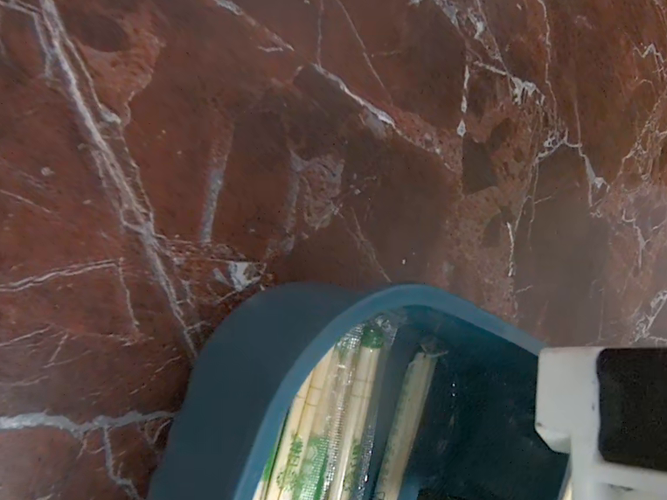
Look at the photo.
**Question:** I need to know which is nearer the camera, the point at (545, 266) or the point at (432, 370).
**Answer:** The point at (432, 370).

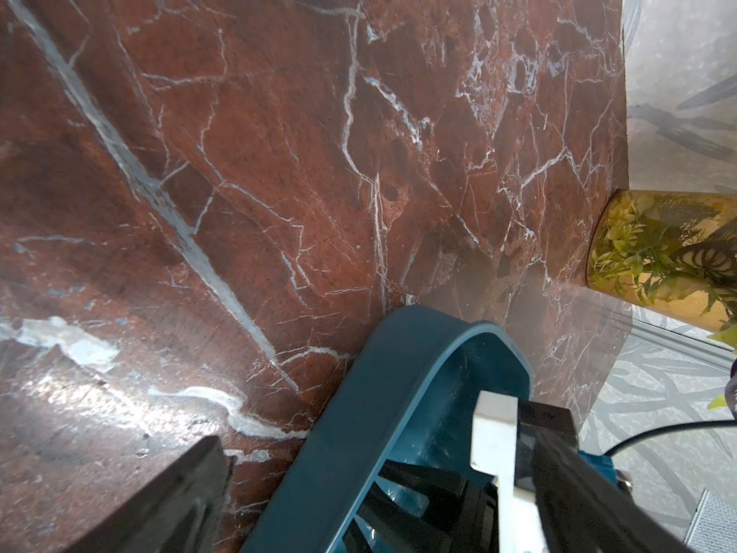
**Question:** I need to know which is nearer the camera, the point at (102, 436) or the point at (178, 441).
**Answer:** The point at (102, 436).

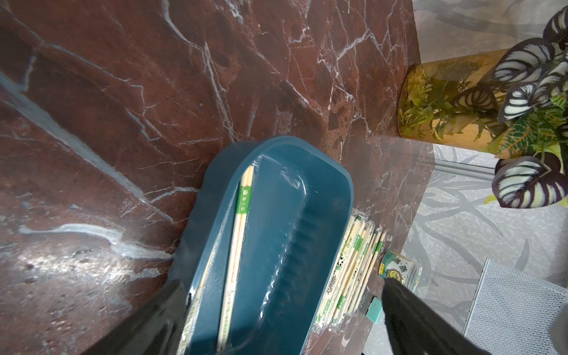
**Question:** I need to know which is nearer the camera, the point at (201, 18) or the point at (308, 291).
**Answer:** The point at (201, 18).

